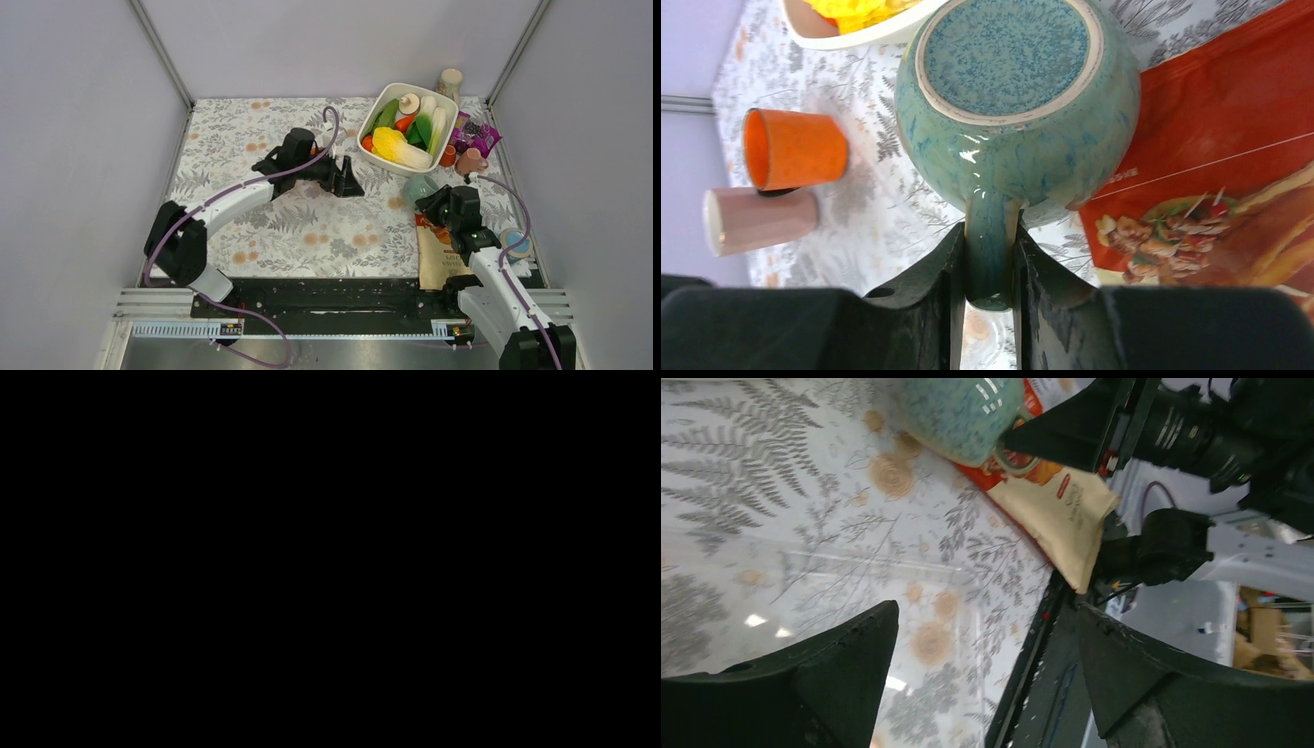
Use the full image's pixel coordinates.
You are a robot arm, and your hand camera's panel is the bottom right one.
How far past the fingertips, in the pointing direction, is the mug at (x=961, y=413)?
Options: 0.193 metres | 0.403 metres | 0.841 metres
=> 0.193 metres
